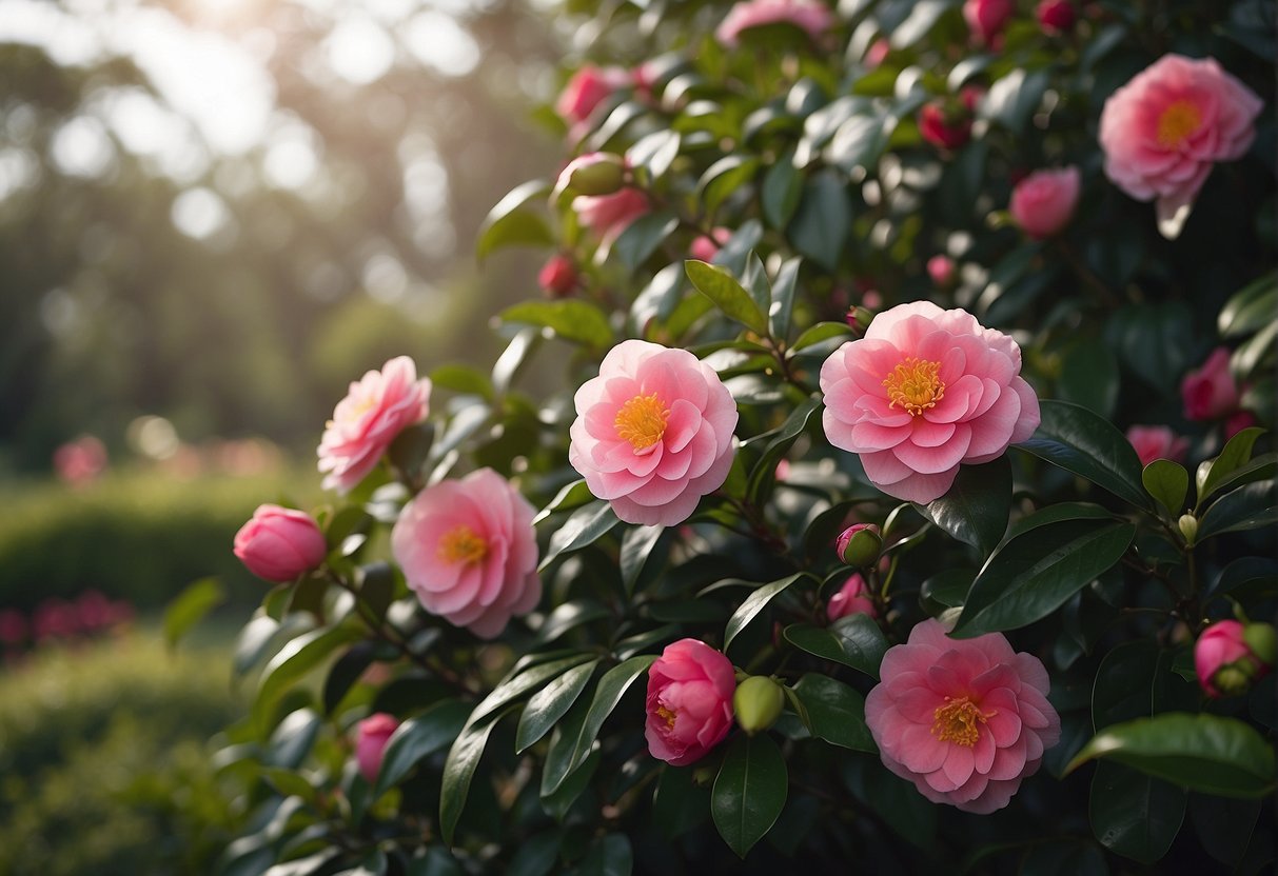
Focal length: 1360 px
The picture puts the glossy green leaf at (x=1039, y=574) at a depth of 55.7 centimetres.
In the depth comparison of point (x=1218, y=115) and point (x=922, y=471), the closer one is point (x=922, y=471).
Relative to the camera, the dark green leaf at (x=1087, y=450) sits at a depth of 59.6 centimetres.
